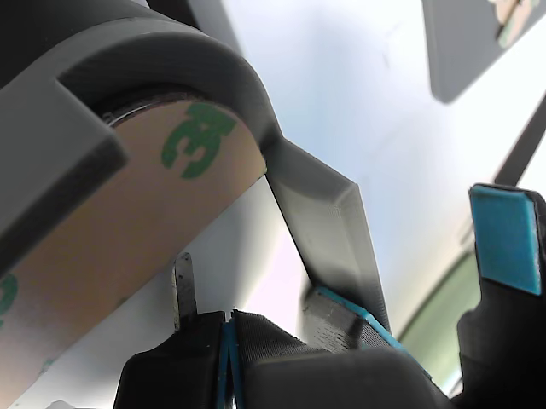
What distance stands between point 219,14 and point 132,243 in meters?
0.13

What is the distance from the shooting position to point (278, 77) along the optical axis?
239 mm

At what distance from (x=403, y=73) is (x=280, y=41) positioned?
0.09 m

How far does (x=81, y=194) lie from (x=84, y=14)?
48 millimetres

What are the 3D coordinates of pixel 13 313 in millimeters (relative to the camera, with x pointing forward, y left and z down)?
(86, 45, 16)

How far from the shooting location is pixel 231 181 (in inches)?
4.30

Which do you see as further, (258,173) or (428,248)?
(428,248)

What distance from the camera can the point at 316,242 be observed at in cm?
12.8

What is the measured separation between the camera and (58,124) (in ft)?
0.24

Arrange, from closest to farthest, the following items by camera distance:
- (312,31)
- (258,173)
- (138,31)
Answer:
(138,31) < (258,173) < (312,31)

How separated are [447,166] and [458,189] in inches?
1.53

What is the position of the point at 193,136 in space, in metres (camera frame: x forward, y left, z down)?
(0.096, 0.015, -0.014)

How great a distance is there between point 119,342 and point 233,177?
0.04 meters

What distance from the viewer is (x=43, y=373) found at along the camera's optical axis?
9.9 centimetres

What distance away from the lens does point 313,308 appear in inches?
5.66

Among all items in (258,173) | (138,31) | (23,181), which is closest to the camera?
(23,181)

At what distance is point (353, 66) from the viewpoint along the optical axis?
26.7 cm

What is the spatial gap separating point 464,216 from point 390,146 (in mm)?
159

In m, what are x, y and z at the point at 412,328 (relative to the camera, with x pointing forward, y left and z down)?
(0.479, -0.109, 0.093)

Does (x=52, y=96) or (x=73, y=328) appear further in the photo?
(x=73, y=328)

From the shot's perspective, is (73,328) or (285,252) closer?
(73,328)

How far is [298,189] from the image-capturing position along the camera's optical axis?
114 millimetres

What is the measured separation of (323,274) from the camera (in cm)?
14.0
